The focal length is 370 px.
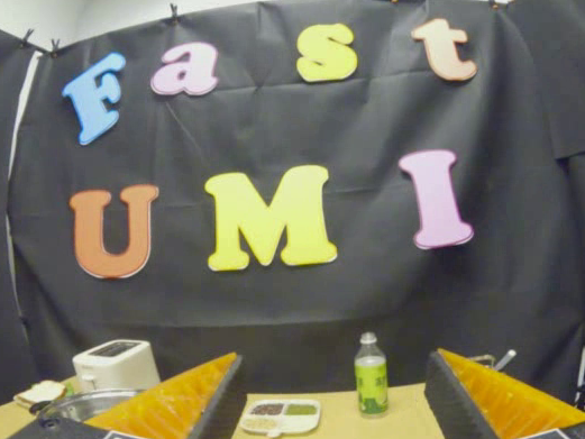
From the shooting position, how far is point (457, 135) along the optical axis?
937 millimetres

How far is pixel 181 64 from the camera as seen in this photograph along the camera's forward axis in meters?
1.090

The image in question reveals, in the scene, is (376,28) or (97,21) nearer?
(376,28)

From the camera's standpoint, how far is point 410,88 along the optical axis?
98.0cm

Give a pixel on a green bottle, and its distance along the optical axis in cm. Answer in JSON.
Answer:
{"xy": [371, 377], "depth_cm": 61.2}

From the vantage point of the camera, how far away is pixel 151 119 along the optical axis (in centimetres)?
106.4

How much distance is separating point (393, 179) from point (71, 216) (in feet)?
3.242

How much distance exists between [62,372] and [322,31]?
5.013 feet

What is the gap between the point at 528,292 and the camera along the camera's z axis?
846 millimetres

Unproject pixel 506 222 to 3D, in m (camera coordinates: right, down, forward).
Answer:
(0.609, 0.011, 0.892)

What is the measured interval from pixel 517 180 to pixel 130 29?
4.814 ft

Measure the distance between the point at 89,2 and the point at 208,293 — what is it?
5.487 ft

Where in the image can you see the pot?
(78,403)

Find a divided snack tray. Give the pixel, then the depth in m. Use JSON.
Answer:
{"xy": [280, 414], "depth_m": 0.651}

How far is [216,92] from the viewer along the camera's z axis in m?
1.071

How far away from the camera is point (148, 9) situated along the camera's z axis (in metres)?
1.223

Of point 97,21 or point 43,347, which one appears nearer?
point 43,347

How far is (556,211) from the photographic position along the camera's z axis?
834mm

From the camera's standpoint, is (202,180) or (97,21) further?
(97,21)

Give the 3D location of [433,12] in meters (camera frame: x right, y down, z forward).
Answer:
(0.489, -0.857, 1.024)
